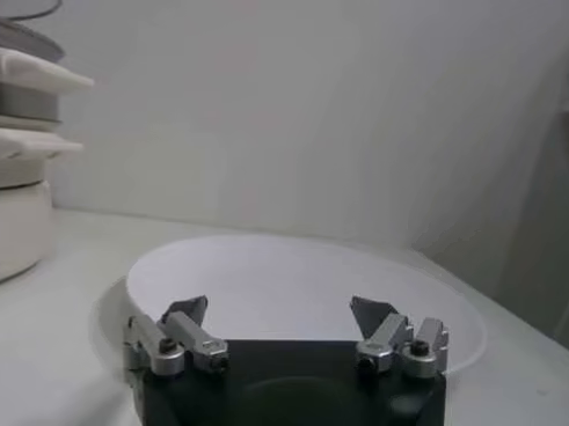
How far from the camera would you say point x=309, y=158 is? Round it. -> 27 inches from the camera.
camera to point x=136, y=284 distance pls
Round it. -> Approximately 12 inches.
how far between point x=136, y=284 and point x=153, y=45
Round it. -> I get 18 inches.
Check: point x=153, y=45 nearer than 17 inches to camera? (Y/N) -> N.
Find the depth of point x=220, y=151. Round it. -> Its depth is about 26 inches.
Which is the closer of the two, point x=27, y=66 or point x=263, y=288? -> Should be point x=27, y=66.
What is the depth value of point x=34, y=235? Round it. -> It's 14 inches away.
